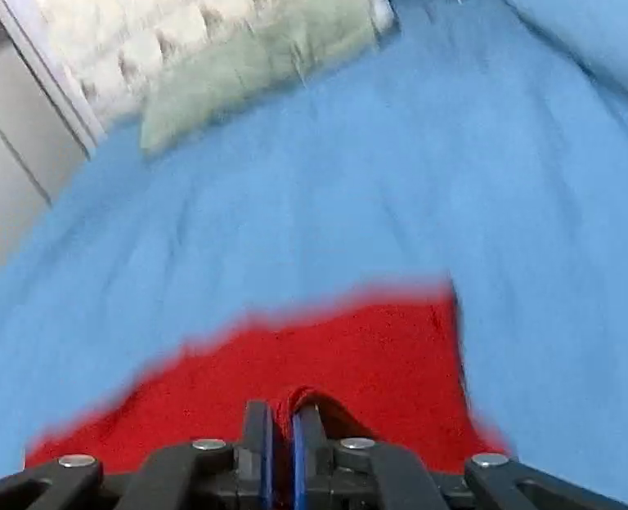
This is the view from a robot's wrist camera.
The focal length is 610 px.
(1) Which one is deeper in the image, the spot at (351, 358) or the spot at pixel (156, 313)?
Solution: The spot at pixel (156, 313).
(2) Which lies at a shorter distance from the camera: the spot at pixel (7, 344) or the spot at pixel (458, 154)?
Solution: The spot at pixel (458, 154).
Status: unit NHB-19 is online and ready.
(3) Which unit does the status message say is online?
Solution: NHB-19
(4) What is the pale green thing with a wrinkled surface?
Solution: It looks like a piece of soft, wrinkled fabric, perhaps a cloth or a pillow.
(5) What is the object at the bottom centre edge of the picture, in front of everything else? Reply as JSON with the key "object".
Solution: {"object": "robot gripper"}
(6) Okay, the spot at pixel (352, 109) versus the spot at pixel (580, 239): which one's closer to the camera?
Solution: The spot at pixel (580, 239).
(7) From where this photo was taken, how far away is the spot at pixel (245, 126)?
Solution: Around 1166 mm.
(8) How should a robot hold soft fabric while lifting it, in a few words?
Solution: Grip firmly and lift slowly.
